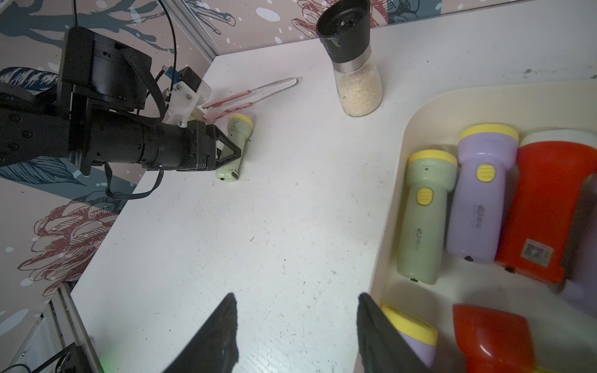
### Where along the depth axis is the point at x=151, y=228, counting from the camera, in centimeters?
45.3cm

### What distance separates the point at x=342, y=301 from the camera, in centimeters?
23.9cm

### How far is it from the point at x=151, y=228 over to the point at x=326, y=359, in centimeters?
42.5cm

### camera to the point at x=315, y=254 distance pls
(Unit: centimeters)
27.4cm

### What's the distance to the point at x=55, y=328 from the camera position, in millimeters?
460mm

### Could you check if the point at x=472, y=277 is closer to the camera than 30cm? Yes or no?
Yes

